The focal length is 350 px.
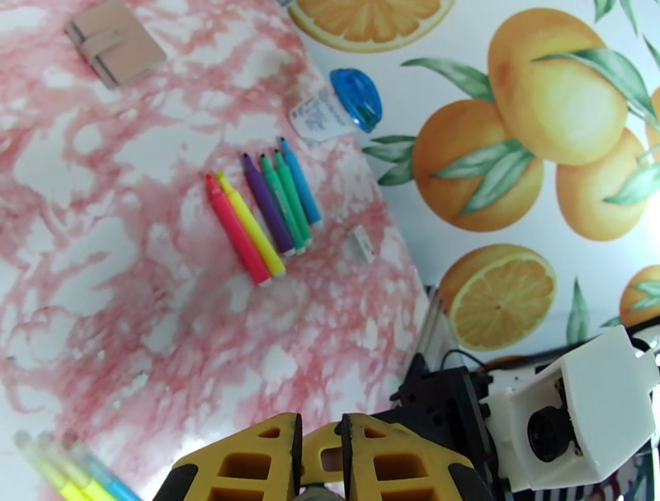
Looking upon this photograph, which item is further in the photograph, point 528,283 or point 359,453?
point 528,283

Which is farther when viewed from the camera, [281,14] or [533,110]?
[281,14]

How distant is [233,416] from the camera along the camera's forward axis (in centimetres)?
27.7

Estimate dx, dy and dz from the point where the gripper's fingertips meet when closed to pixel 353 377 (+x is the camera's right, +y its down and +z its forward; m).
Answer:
(0.037, 0.110, 0.343)

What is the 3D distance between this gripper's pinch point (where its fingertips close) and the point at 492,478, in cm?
9.4

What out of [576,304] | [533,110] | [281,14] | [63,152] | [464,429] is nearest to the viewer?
[464,429]

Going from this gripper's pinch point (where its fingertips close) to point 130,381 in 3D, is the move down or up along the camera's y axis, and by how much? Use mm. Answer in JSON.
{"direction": "down", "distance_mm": 44}

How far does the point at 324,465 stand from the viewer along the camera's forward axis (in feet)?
0.38

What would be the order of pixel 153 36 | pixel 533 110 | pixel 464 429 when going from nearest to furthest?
pixel 464 429 < pixel 153 36 < pixel 533 110

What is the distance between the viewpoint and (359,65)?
24.13 inches

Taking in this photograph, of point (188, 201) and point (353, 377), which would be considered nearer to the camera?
point (188, 201)

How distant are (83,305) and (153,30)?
304 millimetres

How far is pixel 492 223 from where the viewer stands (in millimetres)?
641

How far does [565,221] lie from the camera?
561 millimetres

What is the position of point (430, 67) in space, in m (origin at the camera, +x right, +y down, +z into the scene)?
(0.198, -0.348, 0.557)

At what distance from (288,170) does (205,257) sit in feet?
0.53

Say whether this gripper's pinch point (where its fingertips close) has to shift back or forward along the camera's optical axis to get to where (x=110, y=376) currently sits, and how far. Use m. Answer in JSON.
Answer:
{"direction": "forward", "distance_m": 0.112}

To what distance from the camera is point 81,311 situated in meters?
0.20

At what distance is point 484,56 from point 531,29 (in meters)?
0.12

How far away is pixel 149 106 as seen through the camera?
0.924 feet

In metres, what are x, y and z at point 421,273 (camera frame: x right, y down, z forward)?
(0.218, 0.040, 0.763)

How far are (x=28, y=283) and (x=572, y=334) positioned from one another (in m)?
0.94

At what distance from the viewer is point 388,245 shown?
61.6 cm

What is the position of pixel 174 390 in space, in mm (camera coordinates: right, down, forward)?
(-116, 106, 241)

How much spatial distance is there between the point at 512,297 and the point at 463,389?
655 millimetres

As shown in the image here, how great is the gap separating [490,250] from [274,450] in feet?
2.29

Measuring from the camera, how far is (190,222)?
0.978 feet
